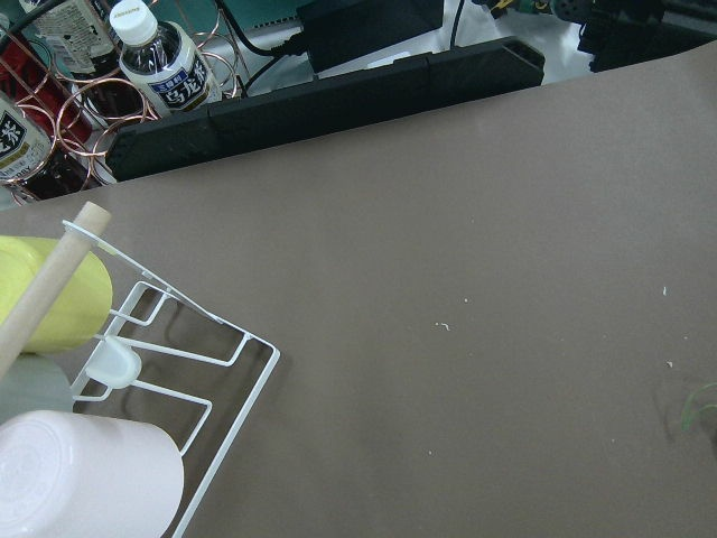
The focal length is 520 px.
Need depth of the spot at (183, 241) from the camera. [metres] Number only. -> 0.439
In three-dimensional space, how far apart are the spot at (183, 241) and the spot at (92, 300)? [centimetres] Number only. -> 12.6
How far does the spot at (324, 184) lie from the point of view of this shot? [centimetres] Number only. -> 44.6
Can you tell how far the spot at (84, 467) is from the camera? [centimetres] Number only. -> 23.1
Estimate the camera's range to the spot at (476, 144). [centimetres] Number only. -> 44.5
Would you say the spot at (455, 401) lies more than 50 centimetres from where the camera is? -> no
